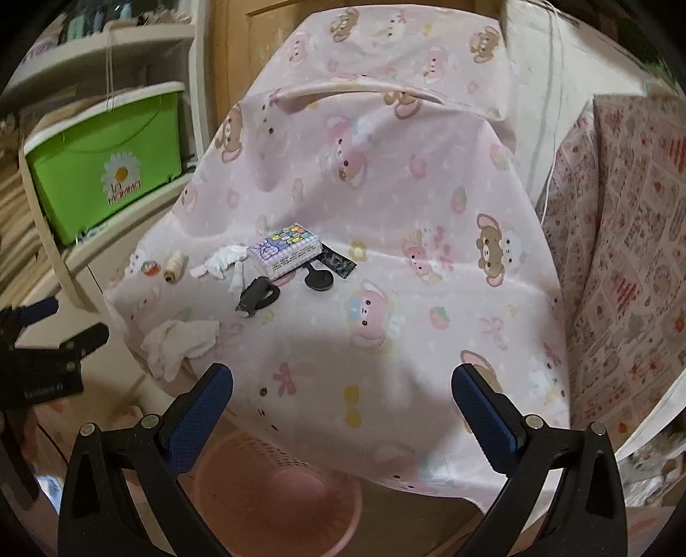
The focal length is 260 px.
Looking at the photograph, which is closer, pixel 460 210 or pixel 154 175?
pixel 460 210

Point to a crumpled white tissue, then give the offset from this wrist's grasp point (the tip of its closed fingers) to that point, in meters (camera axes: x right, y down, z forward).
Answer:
[221, 259], offset (-0.152, -0.072, 0.172)

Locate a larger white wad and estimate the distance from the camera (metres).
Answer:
[180, 343], 0.203 metres

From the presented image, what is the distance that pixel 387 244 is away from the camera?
0.32 m

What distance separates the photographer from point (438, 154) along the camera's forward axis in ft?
0.79

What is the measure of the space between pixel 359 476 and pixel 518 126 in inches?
19.98

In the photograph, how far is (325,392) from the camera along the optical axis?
0.624 ft

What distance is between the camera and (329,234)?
1.109ft

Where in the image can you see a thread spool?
(174, 266)

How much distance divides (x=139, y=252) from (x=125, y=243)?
0.725 ft

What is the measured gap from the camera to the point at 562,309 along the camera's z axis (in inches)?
10.34

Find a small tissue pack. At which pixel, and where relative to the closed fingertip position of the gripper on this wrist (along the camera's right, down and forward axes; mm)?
(285, 251), offset (-63, -77, 150)

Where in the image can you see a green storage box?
(103, 167)

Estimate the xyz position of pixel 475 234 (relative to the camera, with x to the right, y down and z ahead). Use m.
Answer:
(0.165, -0.068, 0.294)

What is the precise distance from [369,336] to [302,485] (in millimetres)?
438

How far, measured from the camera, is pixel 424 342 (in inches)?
8.96

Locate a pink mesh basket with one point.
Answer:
[275, 493]

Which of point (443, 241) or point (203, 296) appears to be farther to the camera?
point (443, 241)

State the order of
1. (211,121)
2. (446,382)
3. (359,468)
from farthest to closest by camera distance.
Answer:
1. (211,121)
2. (446,382)
3. (359,468)

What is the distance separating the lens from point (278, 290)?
268 millimetres

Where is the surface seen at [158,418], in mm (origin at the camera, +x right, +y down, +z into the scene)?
(-59, 41, 61)

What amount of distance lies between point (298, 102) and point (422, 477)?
15.01 inches

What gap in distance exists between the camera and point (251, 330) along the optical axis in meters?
0.23
